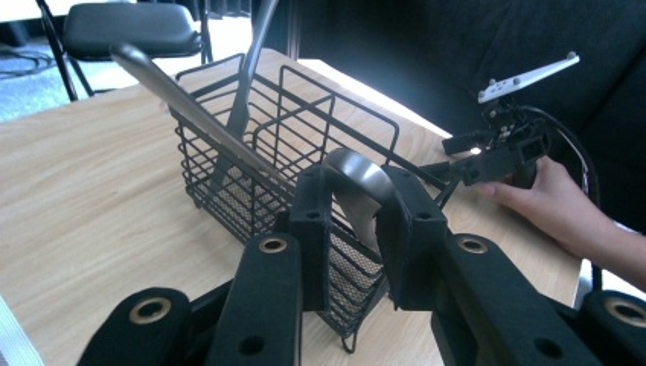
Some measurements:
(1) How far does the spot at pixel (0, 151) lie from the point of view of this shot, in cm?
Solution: Approximately 35.5 centimeters
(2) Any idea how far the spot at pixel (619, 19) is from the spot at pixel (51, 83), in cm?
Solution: Approximately 211.2 centimeters
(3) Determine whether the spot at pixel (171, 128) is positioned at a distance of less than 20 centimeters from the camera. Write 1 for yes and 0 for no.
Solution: 0
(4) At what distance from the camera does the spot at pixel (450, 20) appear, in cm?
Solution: Approximately 113.0 centimeters
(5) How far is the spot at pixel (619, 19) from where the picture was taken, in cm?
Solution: Approximately 84.9 centimeters
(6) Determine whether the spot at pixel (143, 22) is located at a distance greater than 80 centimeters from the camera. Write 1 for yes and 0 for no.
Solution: 1
